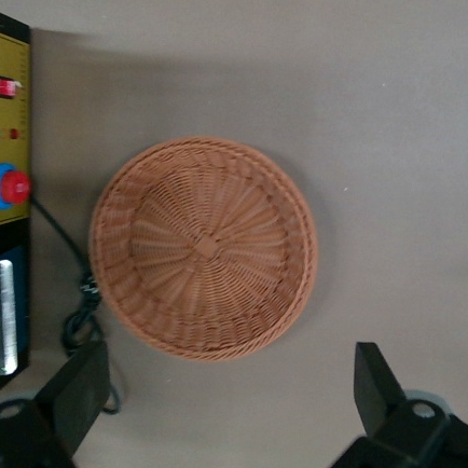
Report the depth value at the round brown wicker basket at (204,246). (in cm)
approx. 56.8cm
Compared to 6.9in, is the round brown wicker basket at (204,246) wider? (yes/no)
yes
